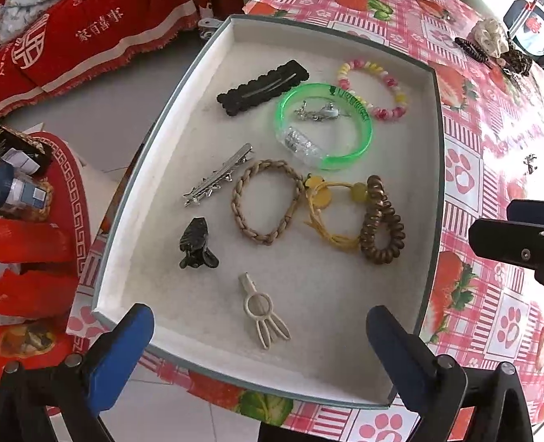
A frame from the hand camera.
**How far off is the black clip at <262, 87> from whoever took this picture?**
roughly 19.8 cm

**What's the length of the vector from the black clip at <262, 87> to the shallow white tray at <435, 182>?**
roughly 15.9 cm

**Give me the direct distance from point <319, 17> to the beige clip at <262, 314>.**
roughly 33.4 cm

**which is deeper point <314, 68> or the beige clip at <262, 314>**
point <314, 68>

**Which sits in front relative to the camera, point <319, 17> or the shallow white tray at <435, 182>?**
the shallow white tray at <435, 182>

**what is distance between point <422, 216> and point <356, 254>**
roughly 6.2 cm

